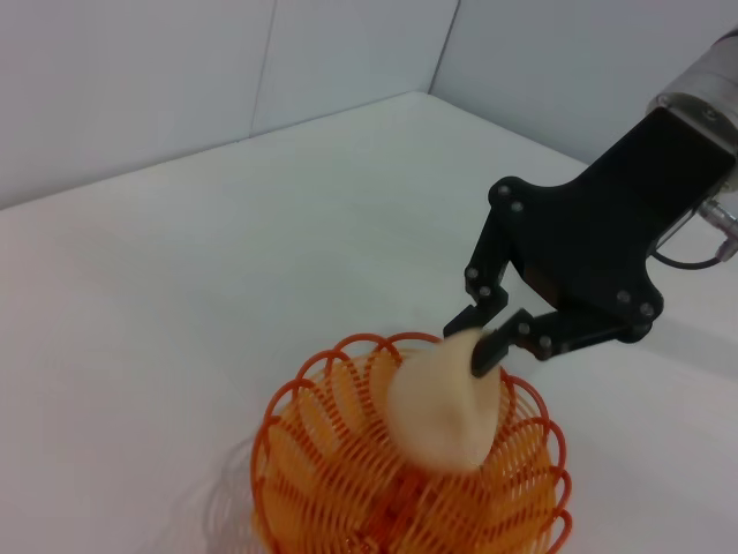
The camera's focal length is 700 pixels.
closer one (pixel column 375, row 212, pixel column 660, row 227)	pixel column 660, row 227
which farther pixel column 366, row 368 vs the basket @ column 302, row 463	pixel column 366, row 368
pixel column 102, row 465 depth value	31.6cm
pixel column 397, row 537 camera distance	30.4cm
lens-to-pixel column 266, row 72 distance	63.7cm
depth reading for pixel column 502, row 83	94.1cm
